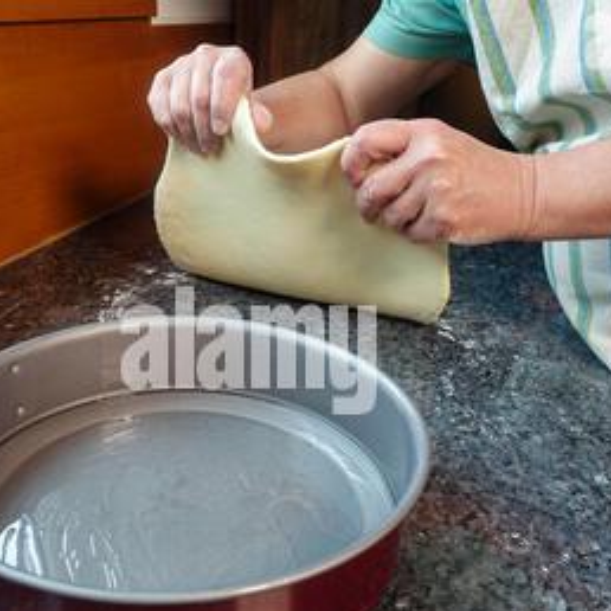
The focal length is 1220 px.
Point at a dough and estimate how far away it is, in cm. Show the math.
Position in the image: (290, 228)
Endpoints: (162, 176), (448, 292)
Apparent size = √((448 - 162)² + (292 - 176)²) = 309 px
Physical size ≈ 22.9 cm
Distance from the camera = focal length · physical size / apparent size = 1220 · 22.9 / 309 = 90.4 cm
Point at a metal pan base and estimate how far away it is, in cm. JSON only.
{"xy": [174, 496], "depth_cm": 69.6}
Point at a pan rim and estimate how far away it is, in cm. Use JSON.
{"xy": [193, 595], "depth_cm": 54.6}
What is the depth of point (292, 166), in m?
0.85
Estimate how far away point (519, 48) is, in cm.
89.7
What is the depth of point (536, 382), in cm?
86.4
